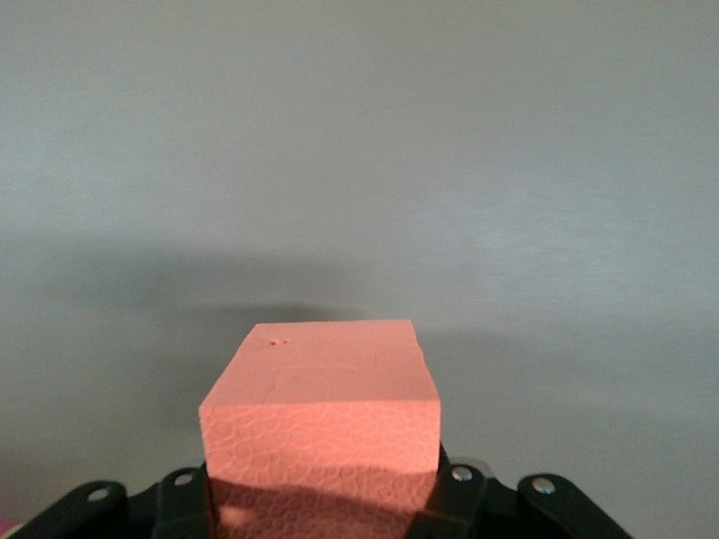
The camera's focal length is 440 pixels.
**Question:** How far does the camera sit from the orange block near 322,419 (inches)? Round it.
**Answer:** 4 inches

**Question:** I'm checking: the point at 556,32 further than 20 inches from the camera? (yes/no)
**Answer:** no

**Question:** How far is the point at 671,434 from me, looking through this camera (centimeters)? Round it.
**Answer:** 24 centimeters

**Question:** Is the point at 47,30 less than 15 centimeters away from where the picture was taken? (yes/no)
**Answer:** no

